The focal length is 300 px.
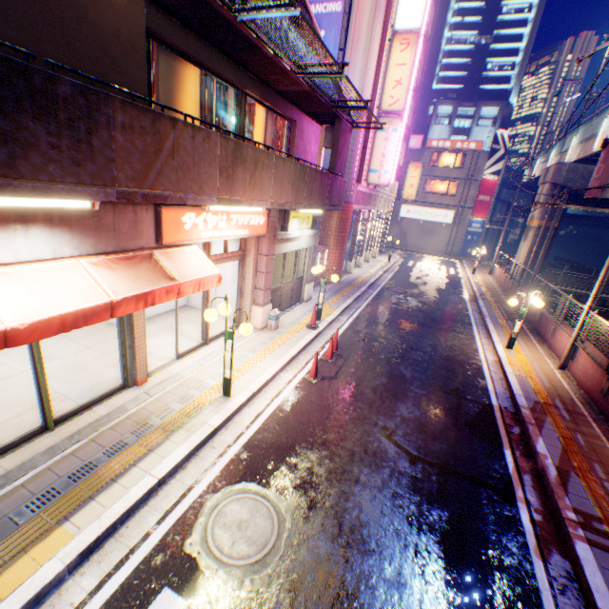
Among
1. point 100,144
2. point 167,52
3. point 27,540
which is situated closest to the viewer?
point 100,144

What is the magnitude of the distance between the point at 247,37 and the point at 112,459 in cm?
807

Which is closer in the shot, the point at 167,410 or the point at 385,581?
the point at 385,581

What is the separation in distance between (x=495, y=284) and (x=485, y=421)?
19.4 meters

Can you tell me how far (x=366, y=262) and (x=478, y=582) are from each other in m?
23.1

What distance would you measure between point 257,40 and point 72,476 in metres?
8.36

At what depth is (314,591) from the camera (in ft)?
12.9

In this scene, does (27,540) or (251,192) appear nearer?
(27,540)

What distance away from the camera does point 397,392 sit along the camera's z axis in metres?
8.47

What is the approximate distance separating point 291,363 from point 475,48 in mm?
70379

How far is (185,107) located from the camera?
271 inches

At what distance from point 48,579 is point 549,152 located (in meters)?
39.1

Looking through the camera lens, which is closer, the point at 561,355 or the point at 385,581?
the point at 385,581

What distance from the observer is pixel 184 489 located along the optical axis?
5.02m

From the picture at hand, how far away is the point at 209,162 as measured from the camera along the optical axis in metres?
5.32

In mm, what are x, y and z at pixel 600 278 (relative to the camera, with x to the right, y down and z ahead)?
(9286, -820, 9539)

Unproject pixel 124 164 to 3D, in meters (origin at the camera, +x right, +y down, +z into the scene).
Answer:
(-2.35, -1.83, 3.96)

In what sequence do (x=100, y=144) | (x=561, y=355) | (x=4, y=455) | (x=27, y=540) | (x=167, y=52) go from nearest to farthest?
(x=100, y=144)
(x=27, y=540)
(x=4, y=455)
(x=167, y=52)
(x=561, y=355)

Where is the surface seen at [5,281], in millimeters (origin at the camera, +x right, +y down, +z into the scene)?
(-3814, -297, 3881)

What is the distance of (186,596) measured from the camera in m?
3.74

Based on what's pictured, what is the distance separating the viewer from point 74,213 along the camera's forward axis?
456cm

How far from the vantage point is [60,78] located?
10.3ft

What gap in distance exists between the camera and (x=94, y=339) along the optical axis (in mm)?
8719
